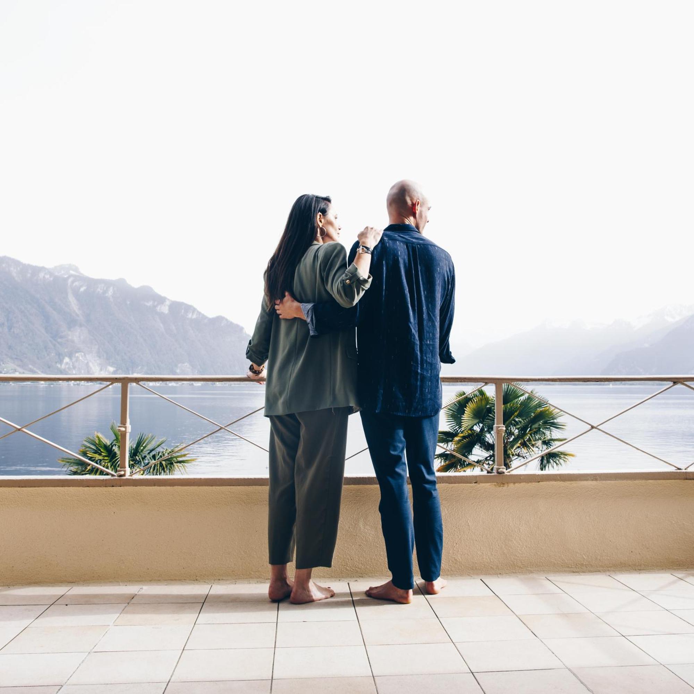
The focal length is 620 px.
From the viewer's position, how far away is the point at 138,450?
8.00 metres

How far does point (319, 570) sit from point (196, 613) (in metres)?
0.57

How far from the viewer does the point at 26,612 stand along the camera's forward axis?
217 centimetres

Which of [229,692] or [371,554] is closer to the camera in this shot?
[229,692]

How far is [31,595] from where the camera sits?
2363 millimetres

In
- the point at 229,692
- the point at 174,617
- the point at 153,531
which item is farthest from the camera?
the point at 153,531

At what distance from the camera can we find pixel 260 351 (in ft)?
7.95

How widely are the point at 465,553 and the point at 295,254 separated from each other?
144 cm

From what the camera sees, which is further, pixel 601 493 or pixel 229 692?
pixel 601 493

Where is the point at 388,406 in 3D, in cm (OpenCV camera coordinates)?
(15, 21, 218)

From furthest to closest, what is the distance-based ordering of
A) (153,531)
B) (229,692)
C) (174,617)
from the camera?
(153,531) → (174,617) → (229,692)

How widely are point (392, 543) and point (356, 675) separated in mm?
600

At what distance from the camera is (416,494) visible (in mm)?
2295

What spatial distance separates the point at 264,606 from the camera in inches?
88.5

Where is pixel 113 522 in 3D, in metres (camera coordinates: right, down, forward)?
(-0.96, 0.72, 2.55)

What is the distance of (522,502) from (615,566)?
49 cm

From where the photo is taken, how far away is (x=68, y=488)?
2.53 metres

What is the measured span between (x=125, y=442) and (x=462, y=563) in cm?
152

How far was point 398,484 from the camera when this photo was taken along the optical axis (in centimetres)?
224

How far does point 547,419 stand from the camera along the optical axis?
6.96 metres

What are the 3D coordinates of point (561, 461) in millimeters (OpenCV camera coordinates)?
(2543, 1359, 7305)

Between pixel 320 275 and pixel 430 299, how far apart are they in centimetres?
42

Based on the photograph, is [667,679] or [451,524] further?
[451,524]
